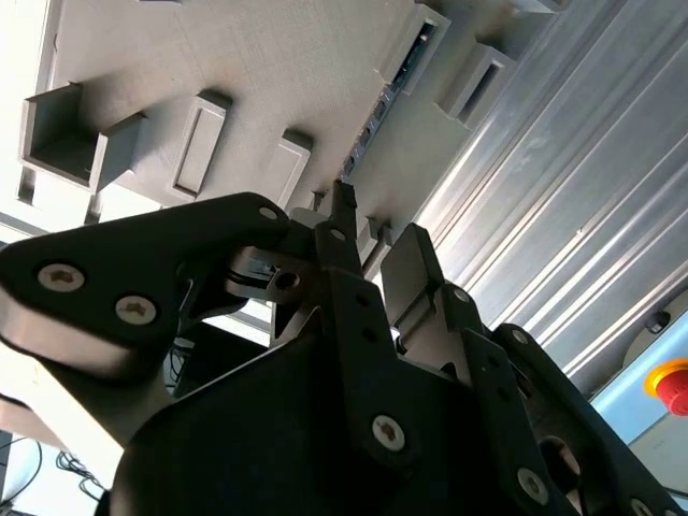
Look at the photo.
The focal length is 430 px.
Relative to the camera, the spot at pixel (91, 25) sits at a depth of 8.0 in.
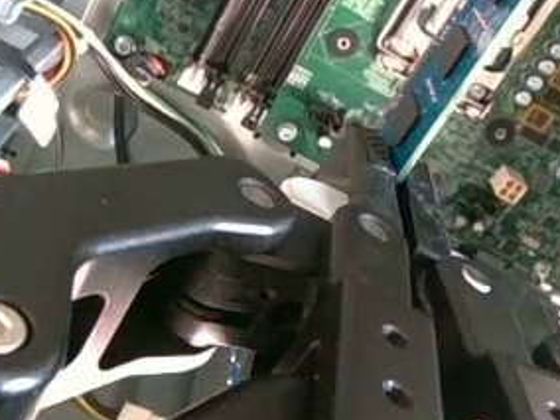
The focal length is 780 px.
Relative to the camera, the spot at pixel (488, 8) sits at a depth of 6.1 in.
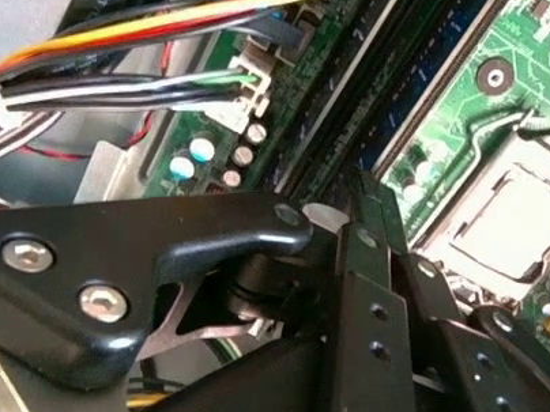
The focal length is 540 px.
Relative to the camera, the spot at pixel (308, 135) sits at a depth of 6.3 in.
